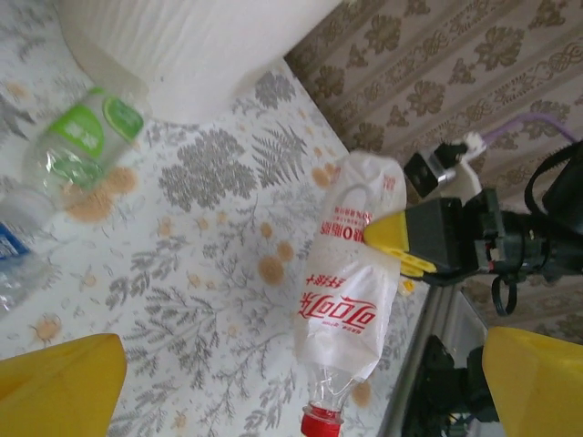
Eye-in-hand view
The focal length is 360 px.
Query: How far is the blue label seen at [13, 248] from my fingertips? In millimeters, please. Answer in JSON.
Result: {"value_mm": 235}
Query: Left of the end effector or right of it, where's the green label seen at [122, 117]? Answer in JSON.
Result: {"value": "left"}
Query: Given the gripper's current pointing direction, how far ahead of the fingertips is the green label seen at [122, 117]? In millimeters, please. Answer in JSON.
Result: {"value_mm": 268}
